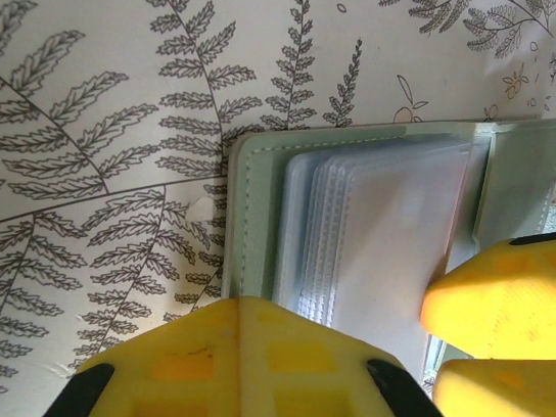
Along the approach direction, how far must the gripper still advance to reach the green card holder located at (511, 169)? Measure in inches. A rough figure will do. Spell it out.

Three inches.

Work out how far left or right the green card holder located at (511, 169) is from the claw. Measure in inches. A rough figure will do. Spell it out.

Right: four inches.

